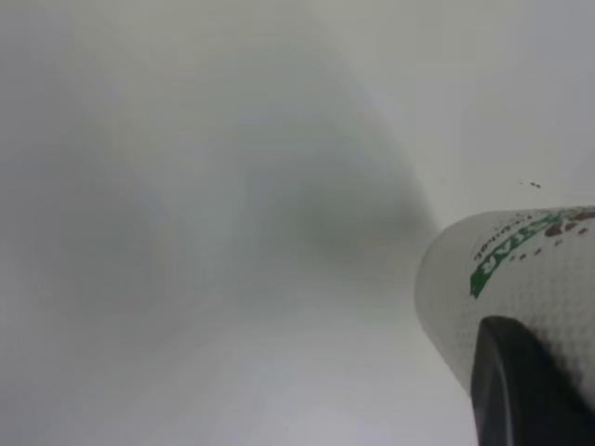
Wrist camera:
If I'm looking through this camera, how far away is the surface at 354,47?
11.1 inches

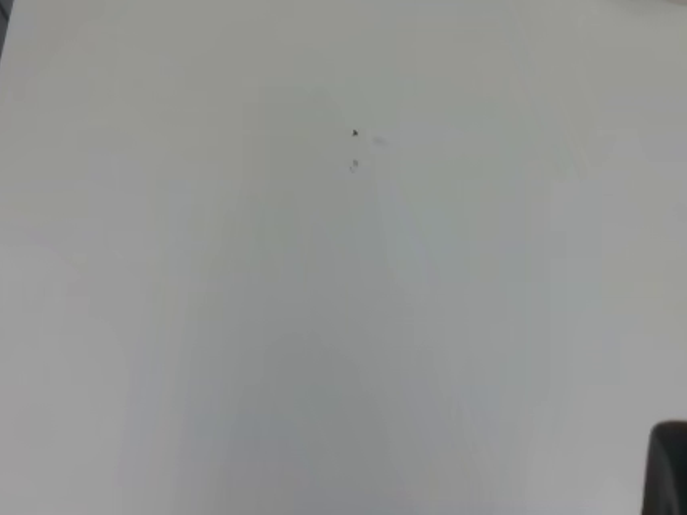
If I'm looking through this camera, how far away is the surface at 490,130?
22.1 inches

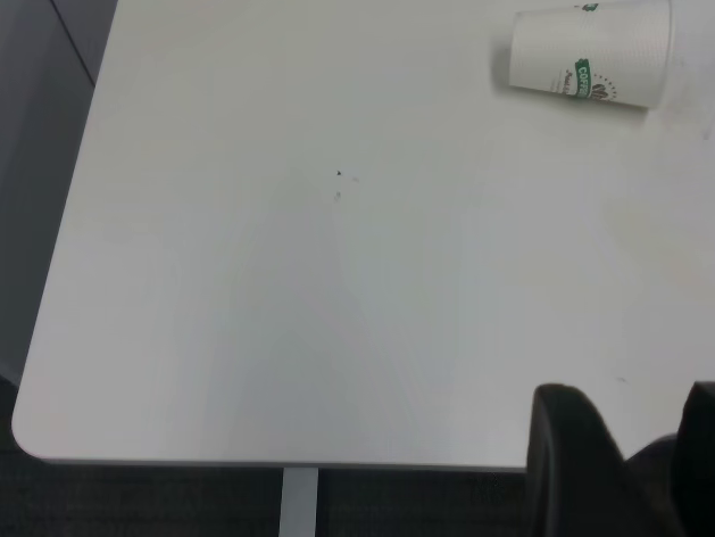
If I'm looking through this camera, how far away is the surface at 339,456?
18.0 inches

